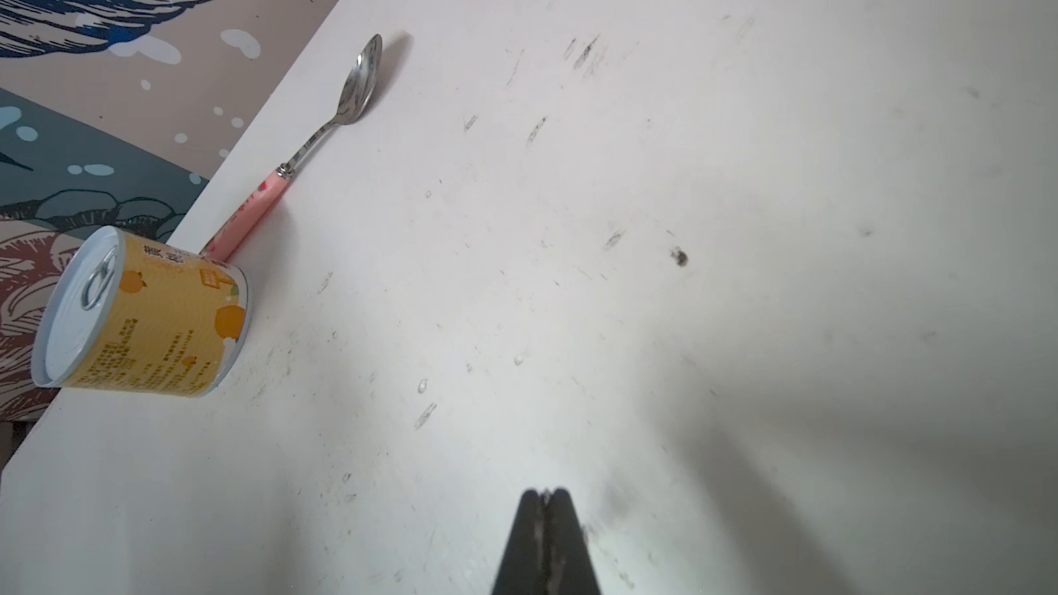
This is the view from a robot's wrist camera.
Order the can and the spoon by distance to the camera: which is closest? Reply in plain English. In this photo, of the can and the spoon, the one closer to the camera is the can.
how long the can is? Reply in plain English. The estimate for the length of the can is 99 millimeters.
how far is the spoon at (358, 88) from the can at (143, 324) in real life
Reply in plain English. The estimated distance from the spoon at (358, 88) to the can at (143, 324) is 156 millimeters.
